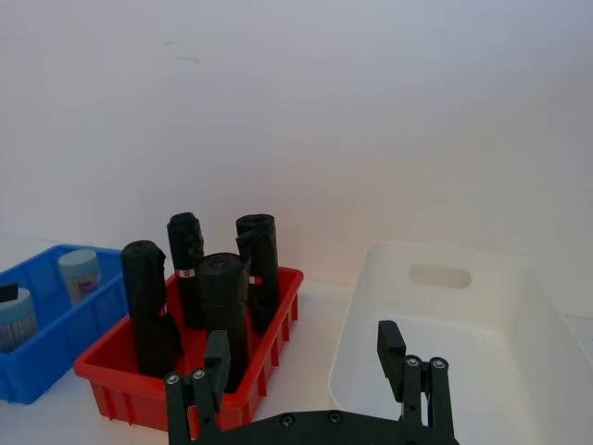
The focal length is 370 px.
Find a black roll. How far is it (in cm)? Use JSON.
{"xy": [157, 340], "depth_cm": 39.6}
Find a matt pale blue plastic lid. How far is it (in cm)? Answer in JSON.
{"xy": [77, 263], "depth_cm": 50.8}
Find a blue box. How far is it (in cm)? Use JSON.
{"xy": [70, 328], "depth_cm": 42.8}
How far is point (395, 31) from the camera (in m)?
0.457
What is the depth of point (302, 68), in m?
0.506
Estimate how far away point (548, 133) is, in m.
0.449
